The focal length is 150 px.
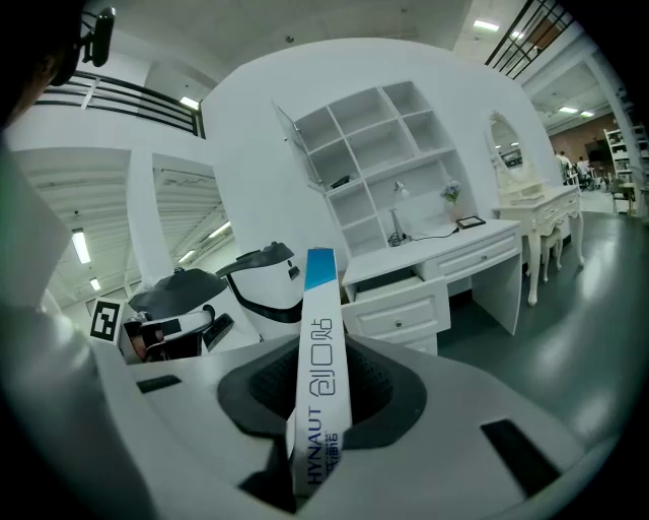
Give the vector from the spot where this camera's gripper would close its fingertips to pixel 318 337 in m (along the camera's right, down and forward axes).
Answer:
(0.004, -0.006, -0.020)

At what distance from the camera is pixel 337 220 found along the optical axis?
1020 millimetres

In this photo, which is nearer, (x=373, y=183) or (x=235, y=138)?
(x=373, y=183)

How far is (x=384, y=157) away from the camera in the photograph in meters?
1.023

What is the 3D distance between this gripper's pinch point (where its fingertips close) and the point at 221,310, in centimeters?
55.3

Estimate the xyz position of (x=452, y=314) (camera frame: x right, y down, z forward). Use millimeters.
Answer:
(1091, 468, 1028)

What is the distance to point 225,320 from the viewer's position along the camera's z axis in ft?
1.602

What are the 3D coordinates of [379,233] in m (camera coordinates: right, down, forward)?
(0.444, -0.206, 1.167)

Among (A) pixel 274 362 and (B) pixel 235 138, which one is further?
(B) pixel 235 138

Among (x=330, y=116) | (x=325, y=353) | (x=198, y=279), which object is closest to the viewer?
(x=325, y=353)

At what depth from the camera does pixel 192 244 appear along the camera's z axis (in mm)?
3841

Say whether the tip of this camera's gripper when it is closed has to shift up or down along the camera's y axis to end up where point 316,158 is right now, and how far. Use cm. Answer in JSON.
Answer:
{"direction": "up", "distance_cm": 80.2}

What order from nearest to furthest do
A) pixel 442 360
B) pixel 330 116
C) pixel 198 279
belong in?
pixel 442 360
pixel 198 279
pixel 330 116

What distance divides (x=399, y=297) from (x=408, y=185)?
39.04 inches

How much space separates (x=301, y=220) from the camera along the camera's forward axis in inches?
52.67

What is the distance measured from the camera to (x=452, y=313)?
1.042 m

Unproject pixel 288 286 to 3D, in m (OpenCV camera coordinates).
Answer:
(-0.221, 0.175, 0.935)

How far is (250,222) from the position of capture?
1489mm

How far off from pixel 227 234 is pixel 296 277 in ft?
12.213

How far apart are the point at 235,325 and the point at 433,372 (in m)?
0.660

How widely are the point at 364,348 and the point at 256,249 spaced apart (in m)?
1.651

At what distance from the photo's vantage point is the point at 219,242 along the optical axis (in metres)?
3.951

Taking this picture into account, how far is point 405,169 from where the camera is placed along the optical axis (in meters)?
0.945

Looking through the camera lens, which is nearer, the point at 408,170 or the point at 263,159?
the point at 408,170

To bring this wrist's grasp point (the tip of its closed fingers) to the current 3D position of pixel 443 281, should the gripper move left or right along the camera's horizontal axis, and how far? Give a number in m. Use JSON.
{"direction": "right", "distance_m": 0.394}

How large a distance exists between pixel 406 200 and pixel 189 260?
6604mm

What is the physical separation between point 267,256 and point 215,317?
50.2 cm
